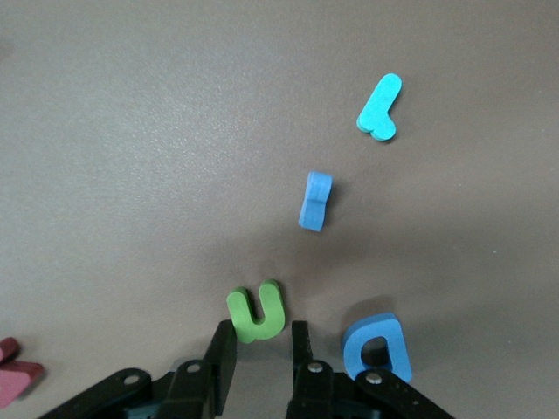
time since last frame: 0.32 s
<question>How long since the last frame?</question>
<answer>It has been 0.32 s since the last frame.</answer>
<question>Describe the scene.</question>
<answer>Several colourful letter-shaped pieces lie scattered on a plain grey-brown surface. A robot gripper reaches in from the bottom edge, with a U-shaped piece near its fingers and another piece partly cut off at the left.</answer>
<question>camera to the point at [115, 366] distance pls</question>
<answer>6.3 inches.</answer>
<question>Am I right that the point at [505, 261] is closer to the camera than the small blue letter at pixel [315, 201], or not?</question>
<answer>No.</answer>
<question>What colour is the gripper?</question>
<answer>Black</answer>
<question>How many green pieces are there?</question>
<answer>One</answer>
